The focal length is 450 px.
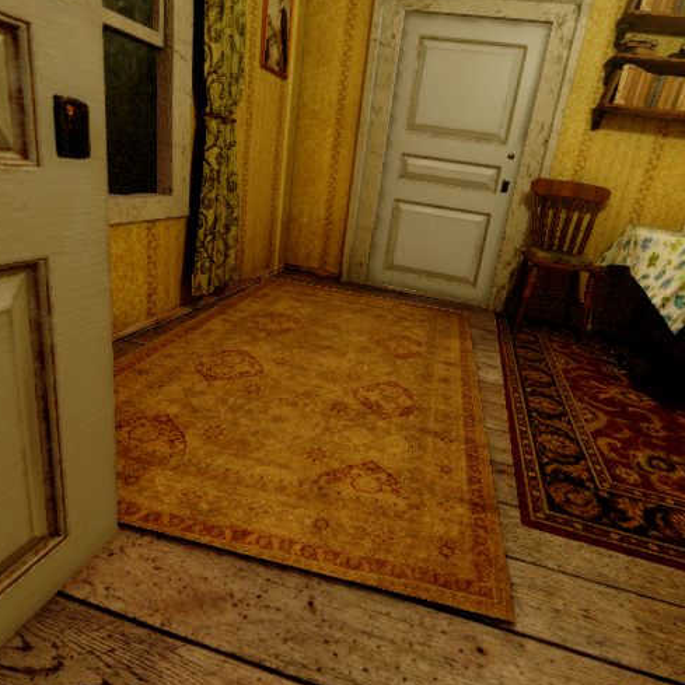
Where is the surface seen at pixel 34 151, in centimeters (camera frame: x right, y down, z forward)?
(-50, -32, 75)

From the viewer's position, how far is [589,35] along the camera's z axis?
2890 millimetres

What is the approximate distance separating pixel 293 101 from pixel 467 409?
9.39ft

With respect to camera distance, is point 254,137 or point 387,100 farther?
point 387,100

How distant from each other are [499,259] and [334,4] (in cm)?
238

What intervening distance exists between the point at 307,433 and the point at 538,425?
105 cm

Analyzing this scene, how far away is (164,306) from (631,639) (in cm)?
245

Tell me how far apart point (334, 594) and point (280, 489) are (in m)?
0.38

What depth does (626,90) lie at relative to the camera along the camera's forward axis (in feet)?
9.03

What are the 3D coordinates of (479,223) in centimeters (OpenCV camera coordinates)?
(114, -99, 357)

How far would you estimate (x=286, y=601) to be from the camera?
1.12 metres

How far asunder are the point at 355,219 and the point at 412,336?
142 cm

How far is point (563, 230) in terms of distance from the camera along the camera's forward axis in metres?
3.23

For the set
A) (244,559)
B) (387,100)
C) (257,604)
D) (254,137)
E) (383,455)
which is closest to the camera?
(257,604)

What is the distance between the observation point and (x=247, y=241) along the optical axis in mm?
3342

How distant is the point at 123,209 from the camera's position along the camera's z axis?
2103 mm

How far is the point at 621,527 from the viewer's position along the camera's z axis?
145cm

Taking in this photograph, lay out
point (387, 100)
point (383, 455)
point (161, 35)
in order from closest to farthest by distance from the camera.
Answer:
point (383, 455)
point (161, 35)
point (387, 100)

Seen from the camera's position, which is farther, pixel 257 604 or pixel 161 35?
pixel 161 35

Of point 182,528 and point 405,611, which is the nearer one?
point 405,611

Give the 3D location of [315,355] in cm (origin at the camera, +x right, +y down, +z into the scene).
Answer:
(-13, 6, 242)

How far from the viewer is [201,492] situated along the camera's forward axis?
140 centimetres

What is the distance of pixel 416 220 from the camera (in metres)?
3.71
